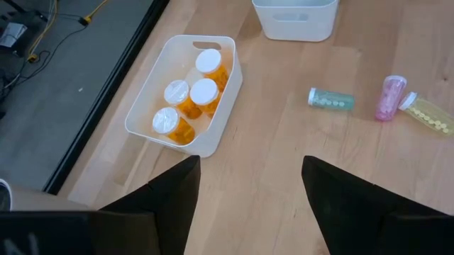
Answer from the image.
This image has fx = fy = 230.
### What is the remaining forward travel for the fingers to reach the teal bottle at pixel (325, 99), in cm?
25.3 cm from the fingertips.

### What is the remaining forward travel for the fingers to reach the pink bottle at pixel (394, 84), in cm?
23.1 cm from the fingertips.

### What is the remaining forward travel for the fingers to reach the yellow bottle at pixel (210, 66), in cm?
29.4 cm from the fingertips.

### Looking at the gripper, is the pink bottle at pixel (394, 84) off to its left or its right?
Right, I think.

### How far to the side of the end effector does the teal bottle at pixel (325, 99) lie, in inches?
Roughly 5.4 in to the right.

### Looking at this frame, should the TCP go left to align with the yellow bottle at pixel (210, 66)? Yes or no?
yes

